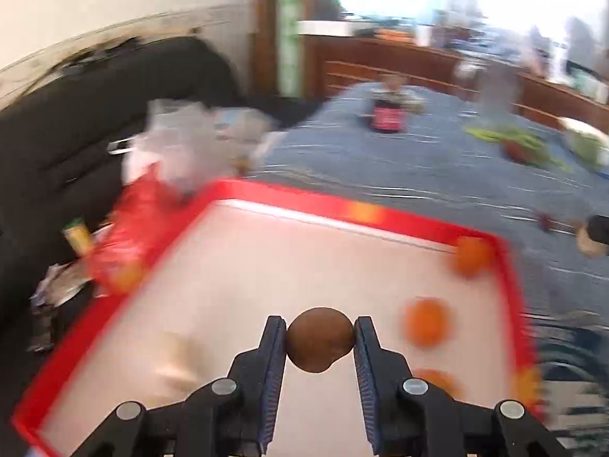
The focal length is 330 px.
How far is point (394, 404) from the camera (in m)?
0.072
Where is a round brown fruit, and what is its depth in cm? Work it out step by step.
Pixel: (321, 337)
Endpoints: (300, 314), (335, 360)
Size in pixels = √((335 - 300)² + (360 - 314)²) = 58 px
True size ≈ 2.1 cm
Distance = focal length · true size / size in pixels = 330 · 2.1 / 58 = 11.9 cm
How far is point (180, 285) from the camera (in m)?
0.216
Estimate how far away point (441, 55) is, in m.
0.896
